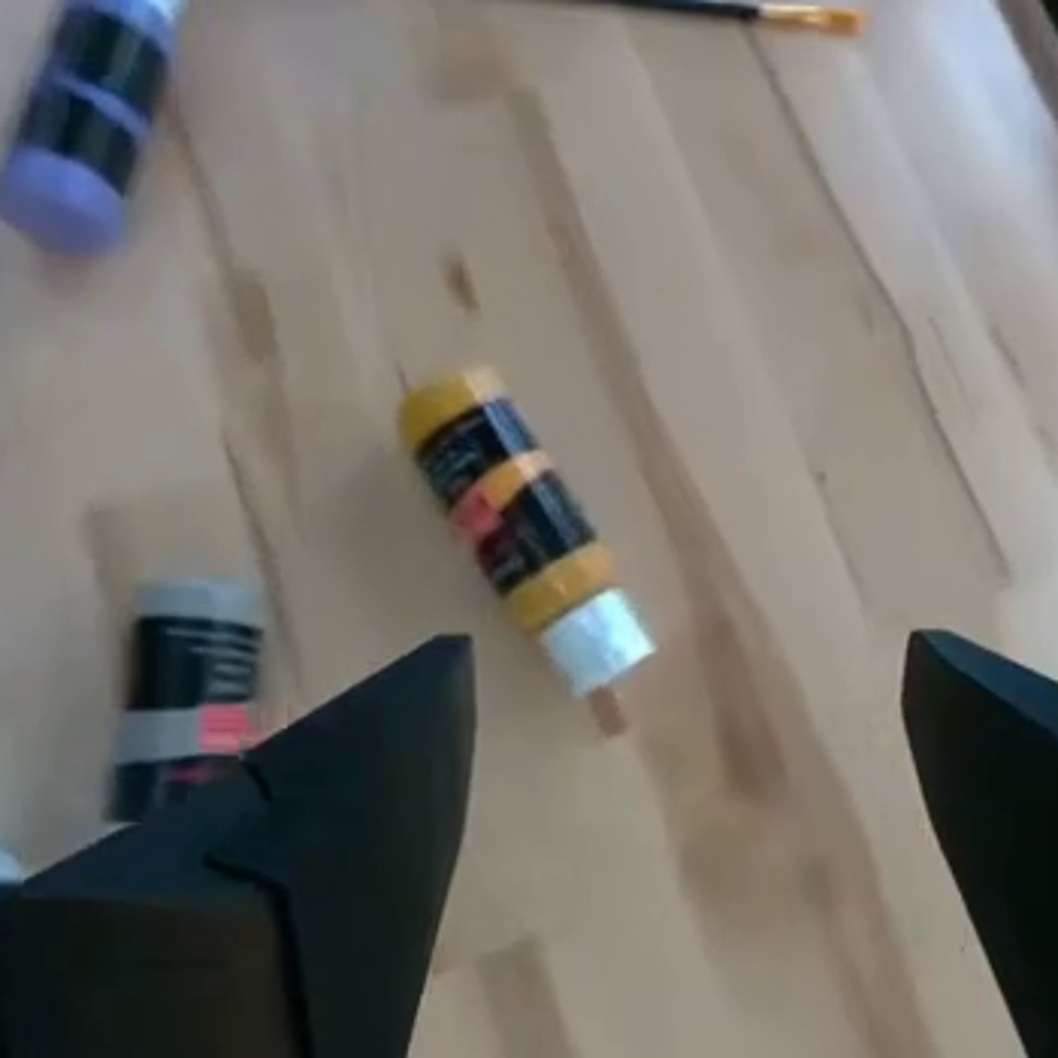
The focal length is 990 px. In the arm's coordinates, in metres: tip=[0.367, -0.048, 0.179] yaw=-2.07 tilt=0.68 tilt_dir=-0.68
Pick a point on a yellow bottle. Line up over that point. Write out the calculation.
Yellow bottle: at (521, 530)
Spot straight below the gripper: (560, 770)
Offset right in the picture: about -0.016 m
Offset up in the picture: about 0.062 m
Picture right, in the arm's axes = (cos(yaw), sin(yaw)) = (cos(-2.07), sin(-2.07)) = (-0.479, -0.878)
Picture up, in the arm's axes = (-sin(yaw), cos(yaw)) = (0.878, -0.479)
Move = offset right * picture right + offset up * picture up = -0.016 * (-0.479, -0.878) + 0.062 * (0.878, -0.479) = (0.062, -0.016) m
Target = tip + move = (0.367, -0.048) + (0.062, -0.016) = (0.429, -0.064) m
Distance to move = sqrt(0.062^2 + (-0.016)^2) = 0.064 m
Lined up to begin with (within 0.02 m)? 0.064 >= 0.02, so no
